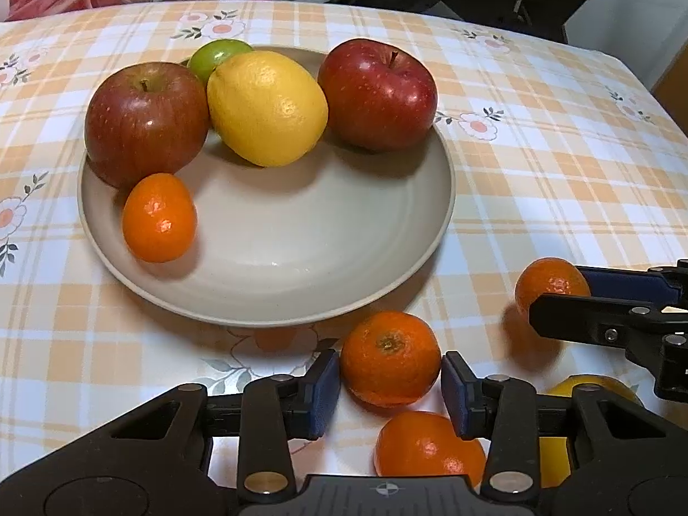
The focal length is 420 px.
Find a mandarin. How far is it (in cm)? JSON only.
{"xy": [390, 358], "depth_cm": 14.1}
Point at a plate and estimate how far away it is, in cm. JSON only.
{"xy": [286, 274], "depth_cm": 18.7}
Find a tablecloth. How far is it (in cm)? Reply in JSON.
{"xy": [564, 174], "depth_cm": 28.5}
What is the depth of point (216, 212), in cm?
19.3
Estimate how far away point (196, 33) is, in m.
0.282
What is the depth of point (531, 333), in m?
0.206
